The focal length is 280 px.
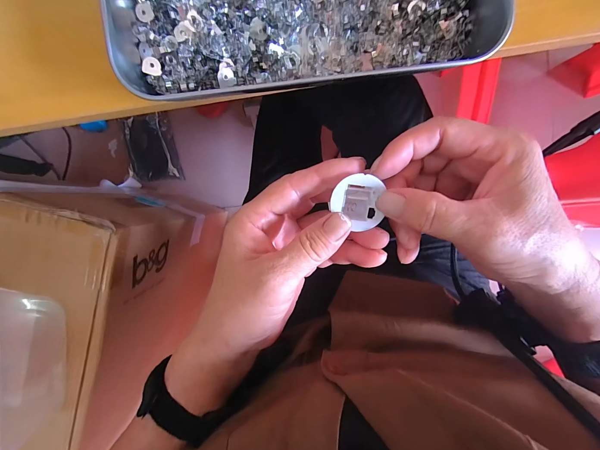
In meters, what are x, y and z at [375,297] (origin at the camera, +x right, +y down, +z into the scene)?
(0.064, 0.061, 0.237)

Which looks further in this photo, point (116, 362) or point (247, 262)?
point (116, 362)

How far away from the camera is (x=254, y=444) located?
0.427 ft

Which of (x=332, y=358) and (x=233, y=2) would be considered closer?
(x=332, y=358)

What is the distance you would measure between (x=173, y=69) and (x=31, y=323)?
31.3cm

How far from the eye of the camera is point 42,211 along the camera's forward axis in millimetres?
286

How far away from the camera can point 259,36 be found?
0.676 ft

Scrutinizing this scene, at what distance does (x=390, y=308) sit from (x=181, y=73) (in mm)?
242

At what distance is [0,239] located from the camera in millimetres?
300

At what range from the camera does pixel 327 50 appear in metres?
0.22

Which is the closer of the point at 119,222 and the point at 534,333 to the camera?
the point at 534,333

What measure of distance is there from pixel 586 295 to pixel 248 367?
19.1cm

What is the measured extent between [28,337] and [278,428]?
335 millimetres

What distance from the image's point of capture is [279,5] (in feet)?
0.68

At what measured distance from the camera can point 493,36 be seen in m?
0.18

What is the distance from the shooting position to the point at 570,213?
0.57 metres

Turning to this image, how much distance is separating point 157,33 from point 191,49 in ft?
0.08

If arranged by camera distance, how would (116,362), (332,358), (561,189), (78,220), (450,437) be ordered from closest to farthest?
(450,437)
(332,358)
(78,220)
(116,362)
(561,189)

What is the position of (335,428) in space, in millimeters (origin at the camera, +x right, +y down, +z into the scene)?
(15, 86, 119)

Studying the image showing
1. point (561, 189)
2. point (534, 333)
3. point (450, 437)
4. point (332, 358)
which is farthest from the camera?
point (561, 189)

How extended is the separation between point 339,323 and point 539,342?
0.14 m

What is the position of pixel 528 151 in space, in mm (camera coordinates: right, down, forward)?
(113, -36, 138)

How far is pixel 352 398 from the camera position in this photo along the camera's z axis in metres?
0.13
